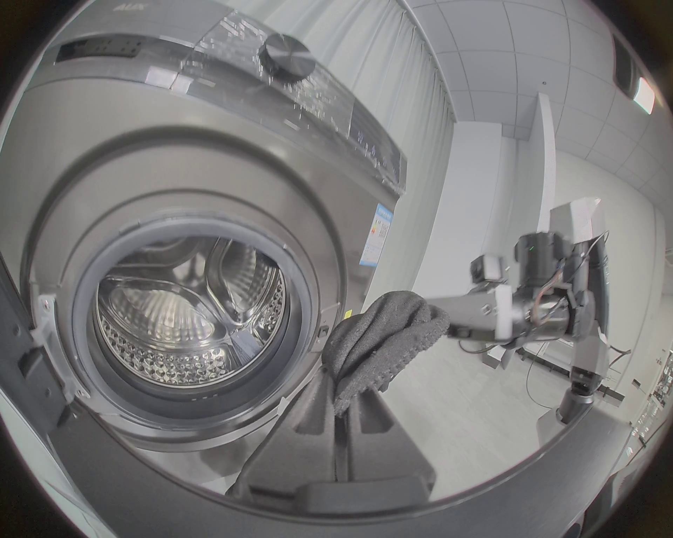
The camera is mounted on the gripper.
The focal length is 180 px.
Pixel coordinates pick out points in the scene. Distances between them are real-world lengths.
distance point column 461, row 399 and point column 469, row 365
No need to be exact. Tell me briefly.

57 cm

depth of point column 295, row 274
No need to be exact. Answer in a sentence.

I'd say 24 cm.

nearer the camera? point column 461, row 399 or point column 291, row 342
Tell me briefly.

Point column 291, row 342, I think.

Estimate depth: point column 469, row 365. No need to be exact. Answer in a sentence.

It's about 121 cm away.

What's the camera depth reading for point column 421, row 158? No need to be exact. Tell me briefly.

Roughly 148 cm from the viewpoint.

